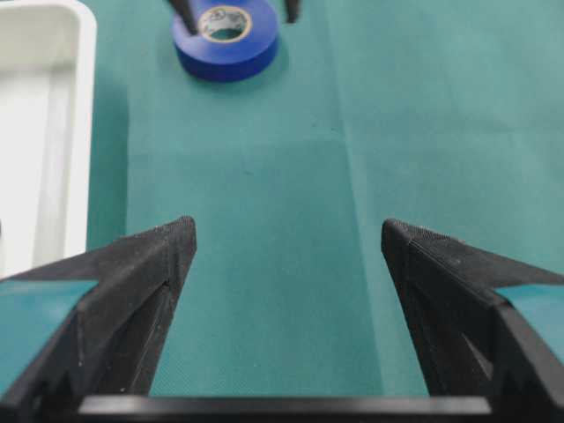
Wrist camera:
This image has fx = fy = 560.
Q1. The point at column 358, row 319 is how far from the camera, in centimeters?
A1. 30.2

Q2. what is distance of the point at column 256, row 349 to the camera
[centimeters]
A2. 29.4

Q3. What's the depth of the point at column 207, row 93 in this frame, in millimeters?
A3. 383

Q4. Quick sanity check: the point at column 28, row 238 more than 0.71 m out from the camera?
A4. no

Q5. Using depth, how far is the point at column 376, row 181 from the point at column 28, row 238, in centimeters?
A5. 21.0

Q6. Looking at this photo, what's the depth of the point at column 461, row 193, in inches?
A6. 13.4

